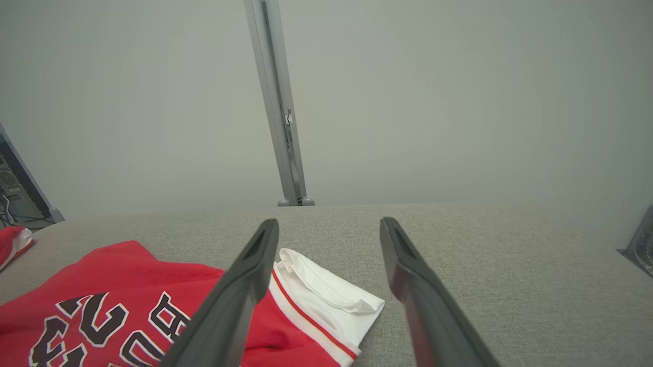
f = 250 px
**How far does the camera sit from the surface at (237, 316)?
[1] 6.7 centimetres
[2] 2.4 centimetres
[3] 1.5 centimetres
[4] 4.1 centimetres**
[1]

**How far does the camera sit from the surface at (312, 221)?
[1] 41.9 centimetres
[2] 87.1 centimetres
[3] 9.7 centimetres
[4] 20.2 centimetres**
[1]

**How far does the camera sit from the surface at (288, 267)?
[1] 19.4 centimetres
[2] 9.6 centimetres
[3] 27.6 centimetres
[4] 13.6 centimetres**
[3]

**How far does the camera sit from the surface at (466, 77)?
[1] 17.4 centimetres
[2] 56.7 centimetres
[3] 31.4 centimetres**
[2]

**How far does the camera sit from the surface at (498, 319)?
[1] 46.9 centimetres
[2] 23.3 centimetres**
[2]

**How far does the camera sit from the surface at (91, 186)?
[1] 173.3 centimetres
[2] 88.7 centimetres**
[2]

